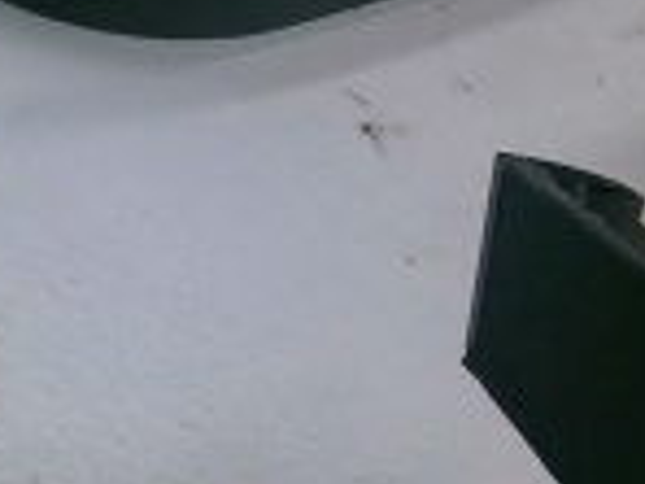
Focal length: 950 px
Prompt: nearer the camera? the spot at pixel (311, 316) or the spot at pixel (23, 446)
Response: The spot at pixel (23, 446)

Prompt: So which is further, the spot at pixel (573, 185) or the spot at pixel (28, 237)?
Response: The spot at pixel (28, 237)

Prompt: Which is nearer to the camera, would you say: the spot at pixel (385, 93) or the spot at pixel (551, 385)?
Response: The spot at pixel (551, 385)

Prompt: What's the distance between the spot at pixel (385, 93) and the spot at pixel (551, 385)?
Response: Approximately 16.8 cm

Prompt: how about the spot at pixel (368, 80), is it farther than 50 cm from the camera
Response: No

